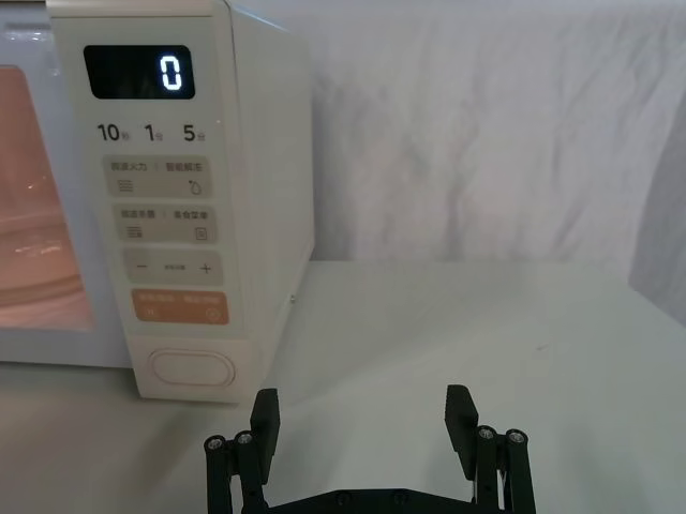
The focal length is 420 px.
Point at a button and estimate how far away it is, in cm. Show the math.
Pixel: (193, 368)
Edge pixels: (150, 366), (234, 369)
Apparent size = sqrt((234 - 150)**2 + (369 - 366)**2) = 84 px
Physical size ~ 5.7 cm
Depth = focal length * physical size / apparent size = 420 * 5.7 / 84 = 28.5 cm
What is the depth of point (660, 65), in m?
0.50
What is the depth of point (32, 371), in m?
0.33
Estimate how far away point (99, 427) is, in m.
0.28
